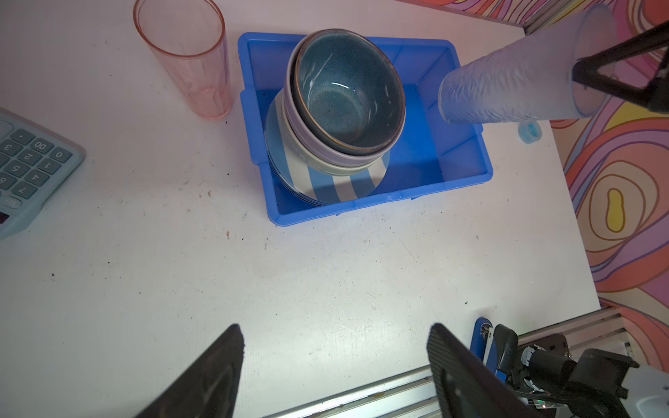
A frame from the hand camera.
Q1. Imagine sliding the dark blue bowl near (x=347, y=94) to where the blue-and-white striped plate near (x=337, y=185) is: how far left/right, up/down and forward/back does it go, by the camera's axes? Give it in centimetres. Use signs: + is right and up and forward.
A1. (-1.5, -11.9, +2.5)

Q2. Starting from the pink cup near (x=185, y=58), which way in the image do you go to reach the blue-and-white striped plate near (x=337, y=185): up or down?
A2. down

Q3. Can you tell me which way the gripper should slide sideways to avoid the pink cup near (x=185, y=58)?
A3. right

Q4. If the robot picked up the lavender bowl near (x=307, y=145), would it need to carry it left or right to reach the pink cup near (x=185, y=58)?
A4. left

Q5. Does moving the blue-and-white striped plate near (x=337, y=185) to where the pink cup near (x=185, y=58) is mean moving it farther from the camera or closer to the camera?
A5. closer

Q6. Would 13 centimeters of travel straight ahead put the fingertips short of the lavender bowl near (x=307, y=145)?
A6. Yes.

